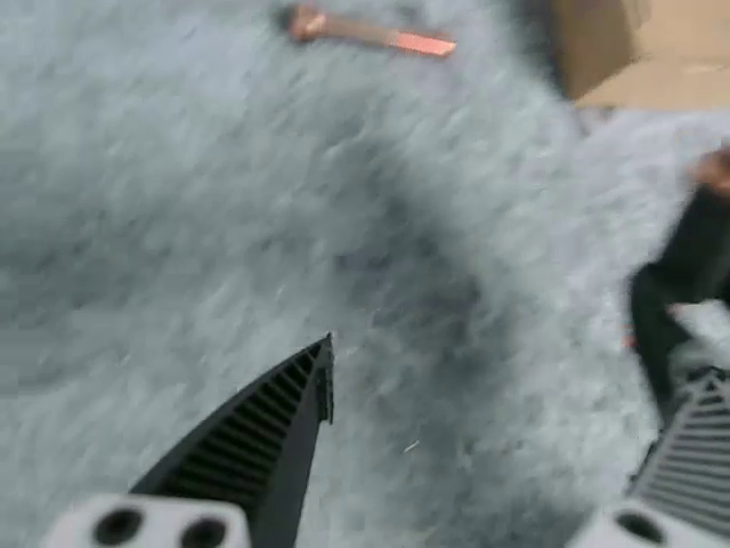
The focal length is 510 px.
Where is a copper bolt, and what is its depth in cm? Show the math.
Pixel: (308, 23)
Endpoints: (283, 21), (456, 45)
Apparent span = sqrt((456 - 283)**2 + (45 - 21)**2) = 175 px
Physical span ~ 8.0 cm
Depth = focal length * physical span / apparent span = 510 * 8.0 / 175 = 23.3 cm
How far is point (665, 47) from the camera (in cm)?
26.9
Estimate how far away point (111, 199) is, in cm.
20.7
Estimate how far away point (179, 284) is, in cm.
20.8
